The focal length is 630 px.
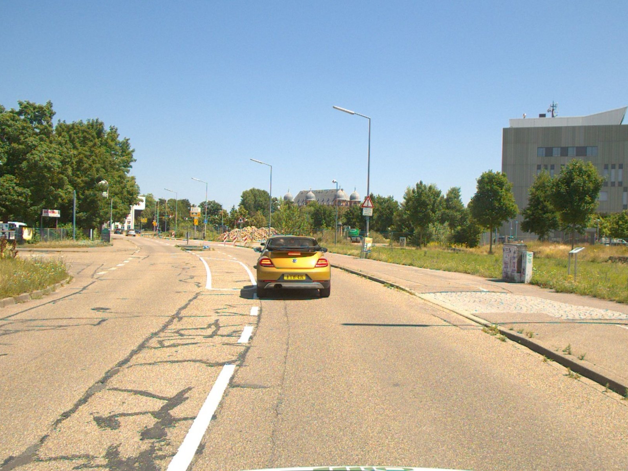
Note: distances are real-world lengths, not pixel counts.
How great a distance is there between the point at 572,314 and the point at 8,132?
40.6 m

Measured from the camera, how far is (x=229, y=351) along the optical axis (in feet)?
27.9

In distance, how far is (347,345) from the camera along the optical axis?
8760mm

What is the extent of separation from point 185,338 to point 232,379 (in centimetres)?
283

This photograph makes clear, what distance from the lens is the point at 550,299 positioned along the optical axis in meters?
14.9

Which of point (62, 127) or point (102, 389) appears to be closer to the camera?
point (102, 389)

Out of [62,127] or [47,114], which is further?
[62,127]

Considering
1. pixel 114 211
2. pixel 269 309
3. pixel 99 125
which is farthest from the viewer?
pixel 99 125

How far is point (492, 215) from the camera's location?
5368 cm

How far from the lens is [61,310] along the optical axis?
13.2 metres

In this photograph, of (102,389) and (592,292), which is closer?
(102,389)

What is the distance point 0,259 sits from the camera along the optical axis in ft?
81.2

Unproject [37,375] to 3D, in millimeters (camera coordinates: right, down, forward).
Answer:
(-3072, 1487, 7133)

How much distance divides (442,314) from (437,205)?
55644 mm

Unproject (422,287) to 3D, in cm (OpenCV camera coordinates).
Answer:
(301, 137, 1747)

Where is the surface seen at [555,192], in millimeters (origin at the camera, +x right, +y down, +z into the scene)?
(16246, -2748, 42201)

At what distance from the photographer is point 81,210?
55.5 meters

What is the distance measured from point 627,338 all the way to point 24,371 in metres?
7.91

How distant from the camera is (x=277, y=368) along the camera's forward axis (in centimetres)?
742

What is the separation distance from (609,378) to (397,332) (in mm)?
3903

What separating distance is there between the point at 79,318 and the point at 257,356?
5.26 meters

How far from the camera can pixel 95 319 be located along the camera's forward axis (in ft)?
38.1

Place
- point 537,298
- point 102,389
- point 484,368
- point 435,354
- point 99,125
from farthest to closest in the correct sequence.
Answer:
point 99,125 → point 537,298 → point 435,354 → point 484,368 → point 102,389
